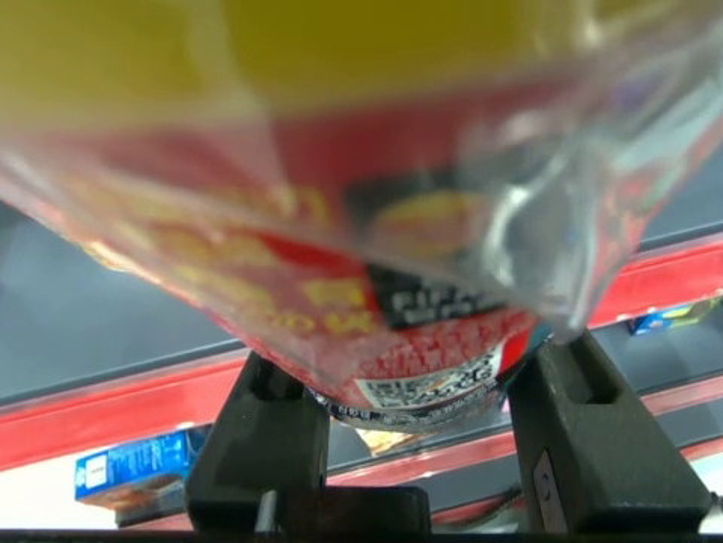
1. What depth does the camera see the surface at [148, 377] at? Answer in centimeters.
28.6
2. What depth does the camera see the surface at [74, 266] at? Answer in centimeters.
32.7
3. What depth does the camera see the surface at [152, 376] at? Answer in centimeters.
28.6
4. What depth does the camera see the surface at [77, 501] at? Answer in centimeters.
57.3
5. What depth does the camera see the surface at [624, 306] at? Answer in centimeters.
29.9
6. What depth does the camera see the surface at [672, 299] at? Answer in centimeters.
30.3
